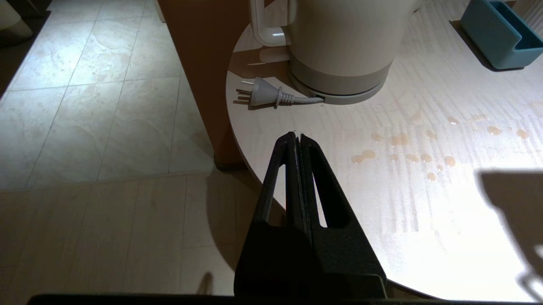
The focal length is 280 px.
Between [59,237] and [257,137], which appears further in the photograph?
[59,237]

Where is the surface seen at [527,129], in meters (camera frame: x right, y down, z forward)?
(0.318, -0.031, 0.345)

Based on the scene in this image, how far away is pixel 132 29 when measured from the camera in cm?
167.7

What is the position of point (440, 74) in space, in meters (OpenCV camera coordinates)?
(0.241, -0.116, 0.401)

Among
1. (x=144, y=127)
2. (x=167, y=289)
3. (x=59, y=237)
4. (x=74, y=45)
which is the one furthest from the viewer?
(x=74, y=45)

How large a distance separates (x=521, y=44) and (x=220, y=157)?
36.49 inches

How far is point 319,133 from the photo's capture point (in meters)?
0.350

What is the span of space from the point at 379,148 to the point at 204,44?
0.522 m

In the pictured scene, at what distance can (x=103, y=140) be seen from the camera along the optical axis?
1.256 m

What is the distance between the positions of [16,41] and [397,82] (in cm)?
214.0

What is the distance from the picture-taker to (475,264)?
26.3cm

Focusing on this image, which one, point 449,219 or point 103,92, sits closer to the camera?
point 449,219

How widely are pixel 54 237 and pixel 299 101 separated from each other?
1.179m

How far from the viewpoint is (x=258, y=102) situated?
360mm

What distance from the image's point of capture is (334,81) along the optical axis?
343mm

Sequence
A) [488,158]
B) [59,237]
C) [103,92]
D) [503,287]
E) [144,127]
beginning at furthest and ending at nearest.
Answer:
[103,92] > [144,127] > [59,237] > [488,158] > [503,287]

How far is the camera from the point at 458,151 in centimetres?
33.0

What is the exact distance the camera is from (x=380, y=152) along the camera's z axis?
33.3 centimetres

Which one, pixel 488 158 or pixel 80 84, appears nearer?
pixel 488 158

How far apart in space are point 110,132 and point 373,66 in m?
1.289

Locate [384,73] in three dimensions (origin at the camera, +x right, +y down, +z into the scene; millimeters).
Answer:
(143, -104, 356)

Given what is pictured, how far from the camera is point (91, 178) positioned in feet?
3.810

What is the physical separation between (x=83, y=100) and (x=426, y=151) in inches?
61.83
